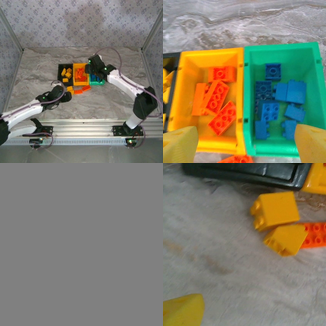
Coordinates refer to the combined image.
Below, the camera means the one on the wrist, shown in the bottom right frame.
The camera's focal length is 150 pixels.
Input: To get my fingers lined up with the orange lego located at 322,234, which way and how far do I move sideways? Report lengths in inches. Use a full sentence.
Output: Measured left/right from the fingertips, the orange lego located at 322,234 sits 2.9 in right.
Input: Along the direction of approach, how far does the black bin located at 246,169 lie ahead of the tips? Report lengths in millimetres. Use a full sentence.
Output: The approach-axis offset between the TCP and the black bin located at 246,169 is 92 mm.
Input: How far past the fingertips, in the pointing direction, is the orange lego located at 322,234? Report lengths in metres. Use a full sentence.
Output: Counting only the direction the gripper points, the orange lego located at 322,234 is ahead of the jaw tips by 0.112 m.
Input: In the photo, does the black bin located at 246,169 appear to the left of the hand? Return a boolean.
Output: true
